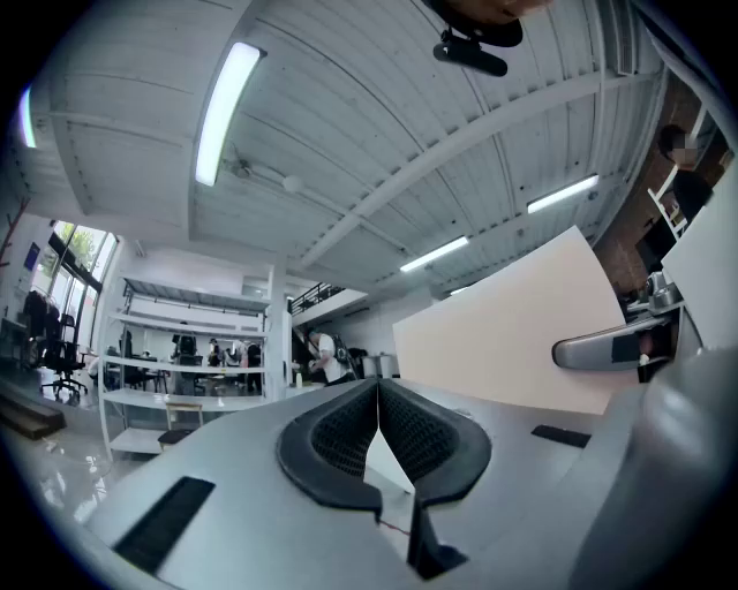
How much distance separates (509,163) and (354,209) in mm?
2010

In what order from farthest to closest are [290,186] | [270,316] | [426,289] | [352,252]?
[426,289]
[352,252]
[270,316]
[290,186]

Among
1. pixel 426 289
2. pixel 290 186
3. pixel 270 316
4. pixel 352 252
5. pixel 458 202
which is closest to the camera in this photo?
pixel 290 186

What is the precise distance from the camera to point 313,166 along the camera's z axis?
4.905 feet

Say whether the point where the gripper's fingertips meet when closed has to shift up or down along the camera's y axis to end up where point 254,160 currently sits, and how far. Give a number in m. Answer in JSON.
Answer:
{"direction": "up", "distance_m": 1.386}

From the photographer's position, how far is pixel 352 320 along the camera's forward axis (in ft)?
19.807

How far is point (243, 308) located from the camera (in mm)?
2154

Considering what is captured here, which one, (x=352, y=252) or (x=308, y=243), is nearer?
(x=308, y=243)

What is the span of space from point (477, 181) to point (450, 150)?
31.46 inches

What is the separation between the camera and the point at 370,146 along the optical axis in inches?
54.07

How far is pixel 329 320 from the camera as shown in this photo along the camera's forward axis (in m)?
6.588

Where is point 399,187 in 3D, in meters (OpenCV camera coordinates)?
(0.281, -1.157, 1.676)

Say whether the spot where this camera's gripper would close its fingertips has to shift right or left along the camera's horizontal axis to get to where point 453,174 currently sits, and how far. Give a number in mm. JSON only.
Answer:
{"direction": "right", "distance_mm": 939}

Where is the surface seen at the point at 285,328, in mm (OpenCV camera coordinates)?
(-2276, 882, 4186)

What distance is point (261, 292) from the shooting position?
25.287ft

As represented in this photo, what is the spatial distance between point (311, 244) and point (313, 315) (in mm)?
3691

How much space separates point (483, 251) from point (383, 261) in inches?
88.15

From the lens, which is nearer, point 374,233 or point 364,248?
point 374,233

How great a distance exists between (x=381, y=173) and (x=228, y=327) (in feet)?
26.480

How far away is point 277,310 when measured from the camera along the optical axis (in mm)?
2480

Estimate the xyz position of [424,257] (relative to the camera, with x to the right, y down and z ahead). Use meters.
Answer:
(0.839, -0.612, 2.730)

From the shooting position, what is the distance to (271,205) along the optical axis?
186.1cm

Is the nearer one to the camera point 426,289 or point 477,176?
point 477,176

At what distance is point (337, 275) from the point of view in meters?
3.652

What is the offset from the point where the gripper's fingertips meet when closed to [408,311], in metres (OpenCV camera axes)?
(1.022, 0.431, 4.861)

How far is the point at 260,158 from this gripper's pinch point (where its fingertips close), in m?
2.138

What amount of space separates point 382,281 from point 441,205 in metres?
2.447
